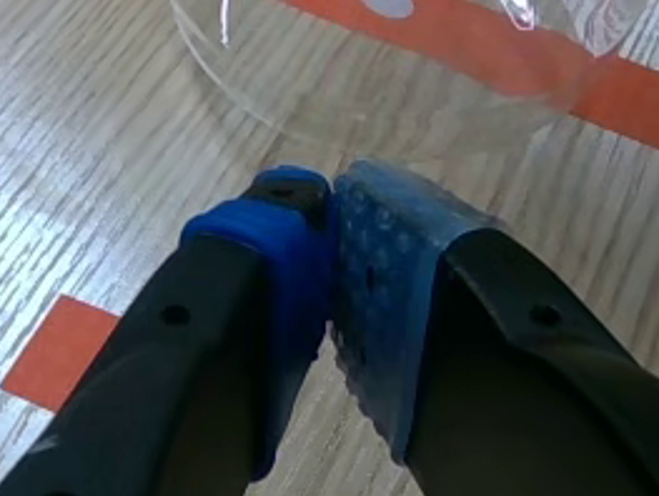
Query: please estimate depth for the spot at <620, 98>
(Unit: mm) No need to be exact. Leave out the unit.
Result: 203
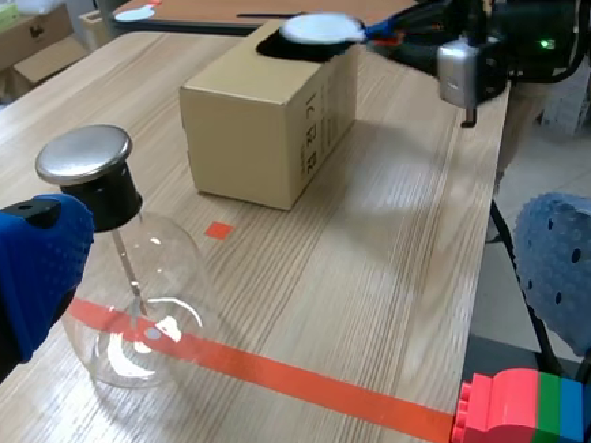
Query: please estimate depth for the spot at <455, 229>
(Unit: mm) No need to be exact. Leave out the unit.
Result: 436
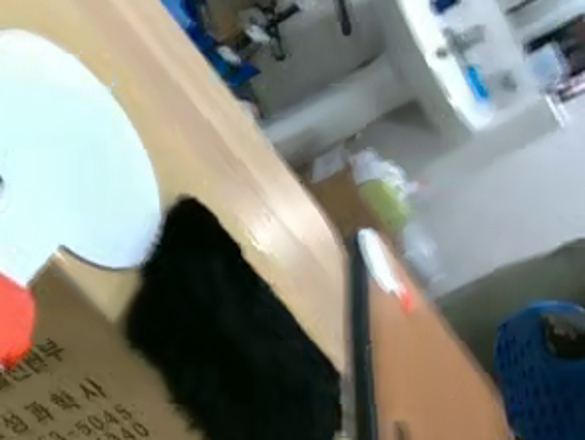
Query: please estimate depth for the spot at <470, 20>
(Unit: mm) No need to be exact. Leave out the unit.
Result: 2445
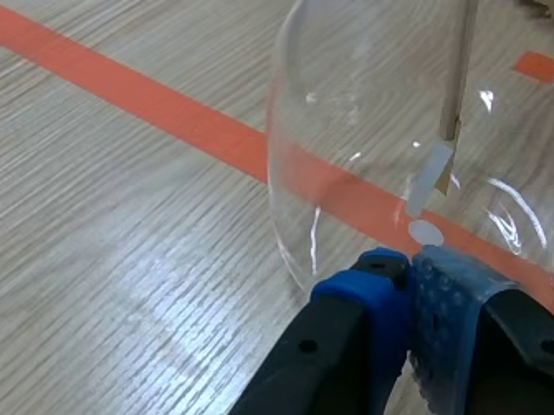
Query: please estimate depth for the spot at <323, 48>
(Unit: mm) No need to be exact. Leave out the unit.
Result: 144
